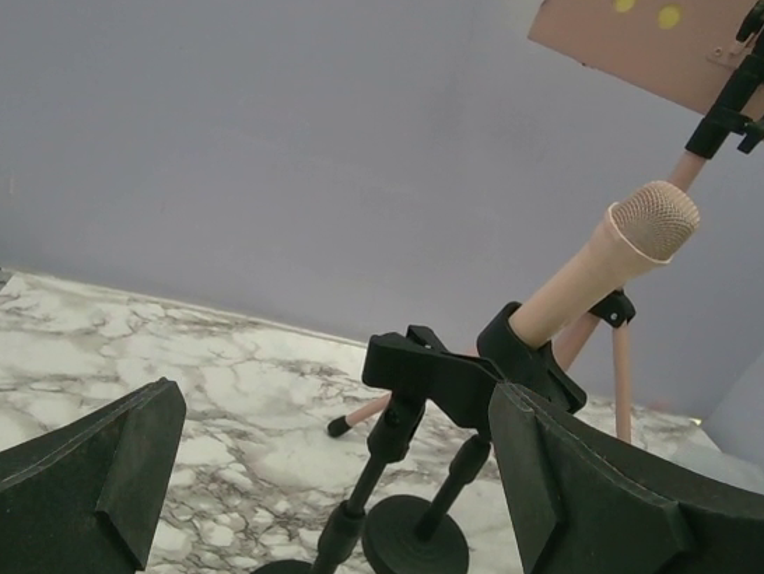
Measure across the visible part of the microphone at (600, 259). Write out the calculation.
Real span ≈ 14.5 cm
Edge pixels: (510, 318), (692, 200)
Span in the image = √((692 − 510)² + (318 − 200)²) = 217 px
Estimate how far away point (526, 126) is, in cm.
67.9
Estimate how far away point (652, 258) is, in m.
0.329
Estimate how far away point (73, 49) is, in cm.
58.4
